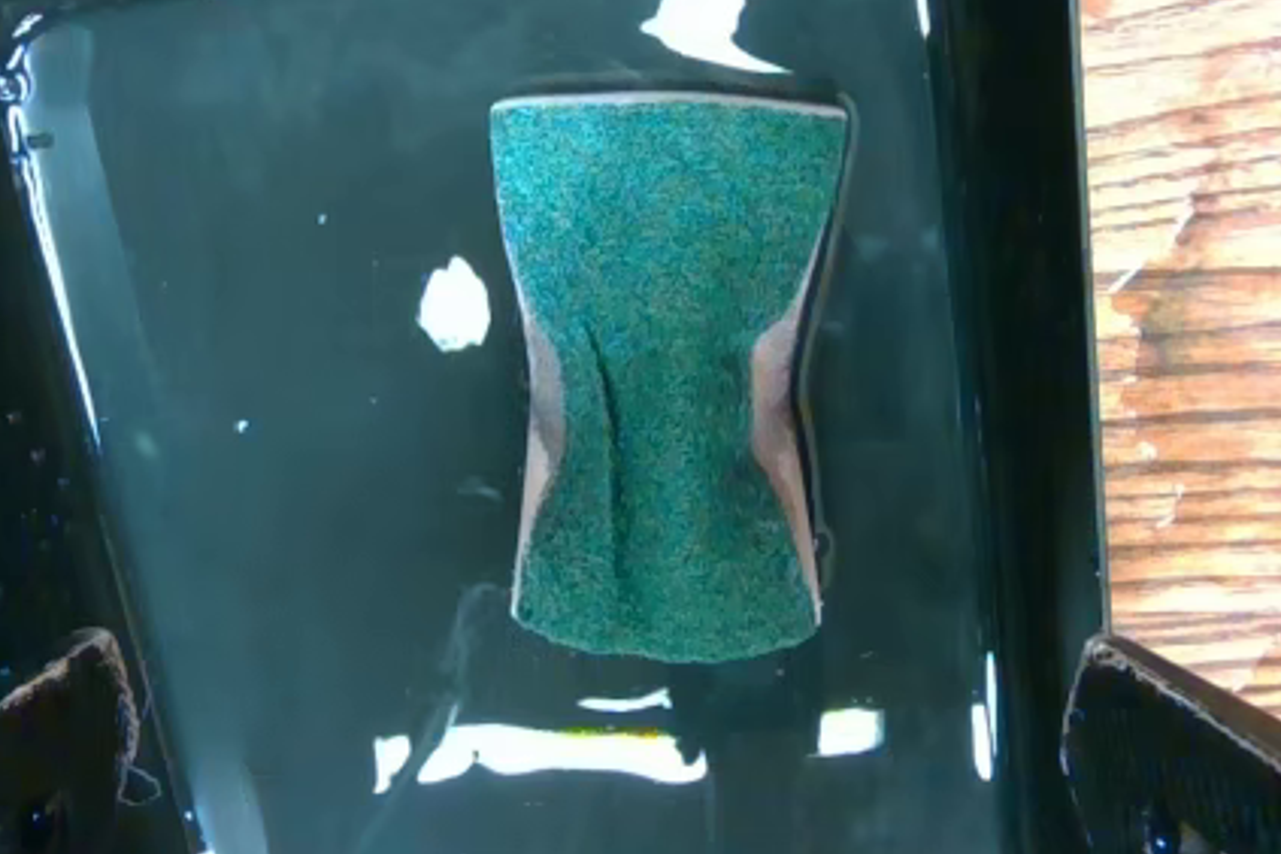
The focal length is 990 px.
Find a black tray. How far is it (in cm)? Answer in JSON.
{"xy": [149, 77], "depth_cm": 18.2}
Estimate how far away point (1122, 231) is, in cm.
17.4
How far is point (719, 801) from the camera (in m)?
0.201
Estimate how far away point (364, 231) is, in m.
0.184
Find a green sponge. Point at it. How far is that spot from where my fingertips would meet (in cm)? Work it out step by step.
Where the fingertips would meet: pixel (591, 689), depth: about 9.5 cm
Green sponge: pixel (667, 192), depth: about 15.0 cm
Forward = object depth - fingertip depth = 15.0 - 9.5 = 5.5 cm
Right of the fingertips: about 1.1 cm
Down from the fingertips: about -5.6 cm
Distance = sqrt(forward^2 + right^2 + down^2) = sqrt(5.5^2 + 1.1^2 + (-5.6)^2) = 7.9 cm
